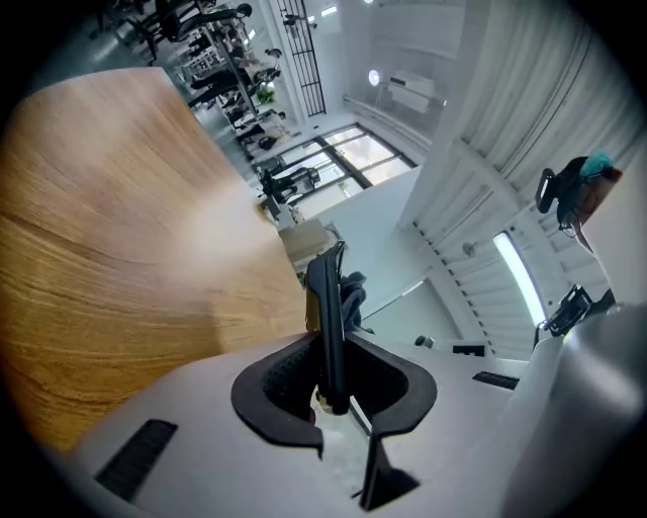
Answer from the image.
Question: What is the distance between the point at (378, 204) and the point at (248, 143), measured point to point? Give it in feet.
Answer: approximately 14.4 feet

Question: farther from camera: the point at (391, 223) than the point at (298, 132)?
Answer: no

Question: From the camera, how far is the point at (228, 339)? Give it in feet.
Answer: approximately 0.6 feet

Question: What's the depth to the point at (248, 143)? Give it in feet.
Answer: approximately 12.6 feet

